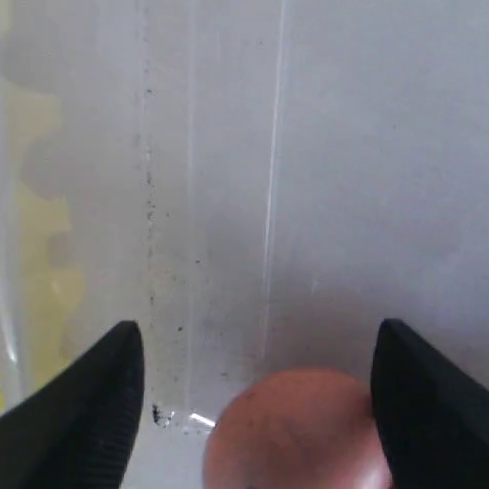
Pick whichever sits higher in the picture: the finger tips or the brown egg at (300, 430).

In the picture, the finger tips appear higher than the brown egg at (300, 430).

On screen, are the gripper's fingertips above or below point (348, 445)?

In the image, the gripper's fingertips are above point (348, 445).

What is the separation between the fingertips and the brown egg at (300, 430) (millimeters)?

Looks like 16 millimeters.

